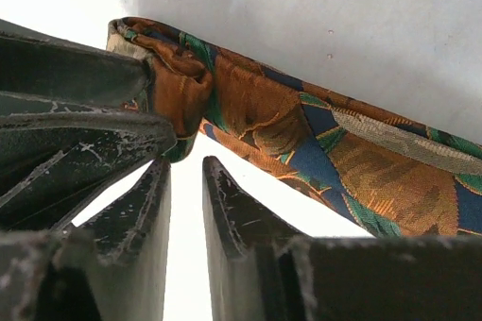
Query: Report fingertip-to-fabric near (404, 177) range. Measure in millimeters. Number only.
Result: 72
